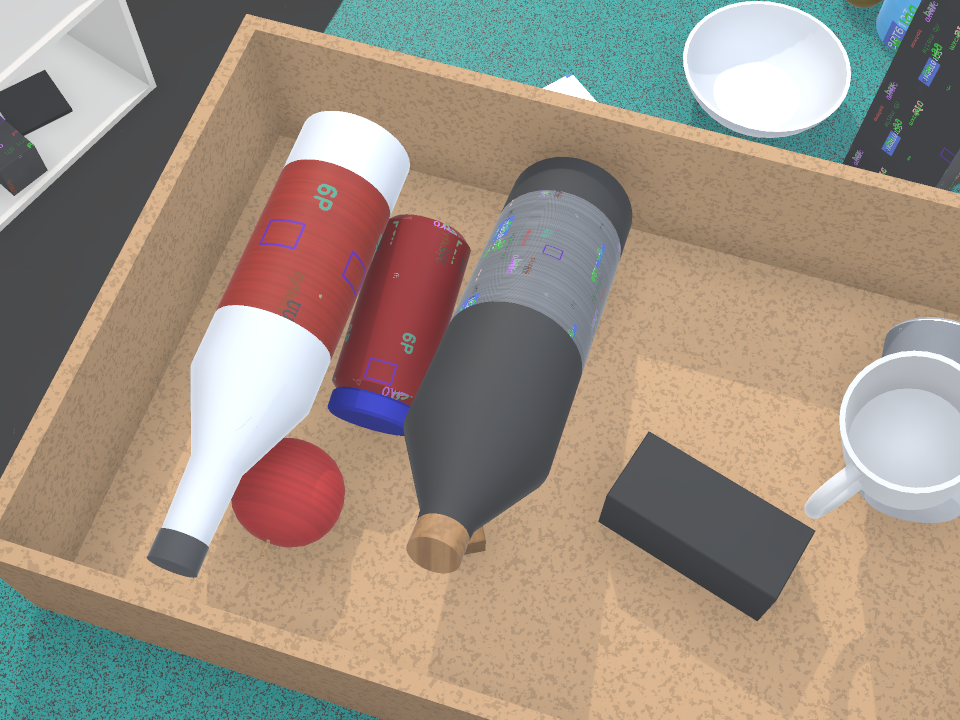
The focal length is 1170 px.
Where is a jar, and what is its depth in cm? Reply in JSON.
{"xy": [398, 322], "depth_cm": 74.8}
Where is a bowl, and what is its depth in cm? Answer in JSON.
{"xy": [766, 68], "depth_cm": 93.6}
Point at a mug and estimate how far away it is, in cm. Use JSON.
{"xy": [898, 435], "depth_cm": 71.7}
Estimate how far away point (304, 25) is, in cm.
217.3
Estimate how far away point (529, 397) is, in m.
0.65
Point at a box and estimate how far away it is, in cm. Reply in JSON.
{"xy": [705, 526], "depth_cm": 71.0}
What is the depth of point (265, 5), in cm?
219.4
